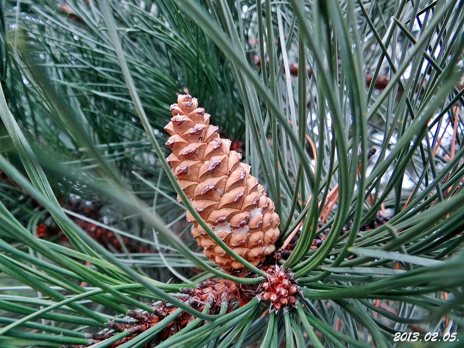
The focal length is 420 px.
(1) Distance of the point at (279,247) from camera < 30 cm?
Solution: yes
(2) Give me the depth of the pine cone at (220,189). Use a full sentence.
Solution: The distance between the lens and the pine cone at (220,189) is 16.1 cm.
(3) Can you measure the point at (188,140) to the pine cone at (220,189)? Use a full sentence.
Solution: The estimated distance from the pine cone at (220,189) to the point at (188,140) is 2.3 cm.
